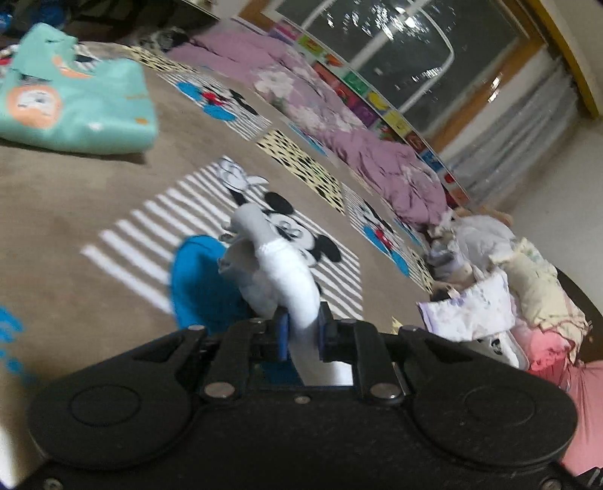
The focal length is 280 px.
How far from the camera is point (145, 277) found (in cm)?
18.4

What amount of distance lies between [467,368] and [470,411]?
17 mm

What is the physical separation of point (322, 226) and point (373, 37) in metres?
1.443

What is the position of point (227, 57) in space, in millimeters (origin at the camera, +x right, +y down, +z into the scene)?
(-359, -891, 1096)

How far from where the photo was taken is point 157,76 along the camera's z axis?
0.487 m

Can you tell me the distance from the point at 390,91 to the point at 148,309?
1693 millimetres

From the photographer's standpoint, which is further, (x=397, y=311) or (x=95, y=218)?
(x=397, y=311)

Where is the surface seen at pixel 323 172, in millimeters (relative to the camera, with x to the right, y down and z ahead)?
(64, -216, 834)

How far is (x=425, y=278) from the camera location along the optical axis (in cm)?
81.3

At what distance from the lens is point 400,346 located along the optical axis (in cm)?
8.8

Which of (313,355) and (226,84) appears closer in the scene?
(313,355)

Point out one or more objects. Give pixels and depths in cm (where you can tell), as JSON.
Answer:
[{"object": "purple floral quilt", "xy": [339, 139], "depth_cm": 123.8}, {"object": "carpet", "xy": [75, 203], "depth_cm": 17.1}, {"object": "window", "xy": [407, 49]}, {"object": "white garment", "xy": [279, 271], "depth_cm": 13.5}]

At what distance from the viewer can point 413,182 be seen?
140.7 cm

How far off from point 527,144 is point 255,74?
1.770m

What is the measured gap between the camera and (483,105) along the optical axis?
4.516 ft

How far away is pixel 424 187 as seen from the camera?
4.598ft

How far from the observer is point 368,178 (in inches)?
51.31

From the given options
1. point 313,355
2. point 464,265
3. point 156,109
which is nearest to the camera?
point 313,355
